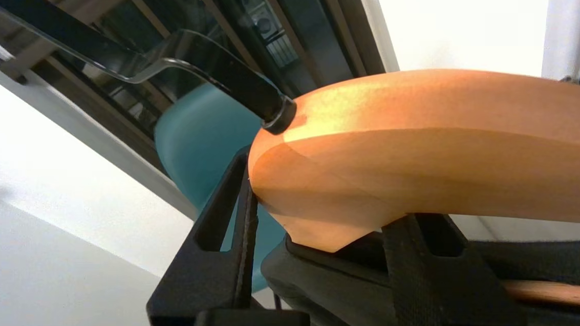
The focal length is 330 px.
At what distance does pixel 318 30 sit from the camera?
88.5 centimetres

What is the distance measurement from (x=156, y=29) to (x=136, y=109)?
0.808ft

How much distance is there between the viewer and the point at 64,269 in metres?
0.99

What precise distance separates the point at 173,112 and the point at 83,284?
0.62 meters

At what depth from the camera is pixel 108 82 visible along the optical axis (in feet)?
2.88

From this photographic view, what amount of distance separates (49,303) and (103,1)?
80.0 centimetres

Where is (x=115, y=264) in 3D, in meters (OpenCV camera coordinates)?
(-0.616, 0.360, 1.164)

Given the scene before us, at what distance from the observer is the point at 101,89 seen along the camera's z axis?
0.88 meters

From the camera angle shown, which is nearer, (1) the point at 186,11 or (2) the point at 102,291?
(1) the point at 186,11

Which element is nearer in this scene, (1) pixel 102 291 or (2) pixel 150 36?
(2) pixel 150 36

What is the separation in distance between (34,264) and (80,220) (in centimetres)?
17.9

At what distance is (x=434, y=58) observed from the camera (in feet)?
3.10

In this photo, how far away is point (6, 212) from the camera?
940 millimetres

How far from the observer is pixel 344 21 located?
2.777 feet

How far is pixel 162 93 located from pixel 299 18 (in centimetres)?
41.5

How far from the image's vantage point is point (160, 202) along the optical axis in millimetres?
1073

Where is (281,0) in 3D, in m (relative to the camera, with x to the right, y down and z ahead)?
(-0.021, -0.398, 0.821)

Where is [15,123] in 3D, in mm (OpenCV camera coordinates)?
(-662, -96, 797)

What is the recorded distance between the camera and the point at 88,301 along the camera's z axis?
1003 millimetres

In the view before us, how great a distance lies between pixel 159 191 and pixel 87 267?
0.34 m

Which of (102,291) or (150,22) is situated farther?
(102,291)
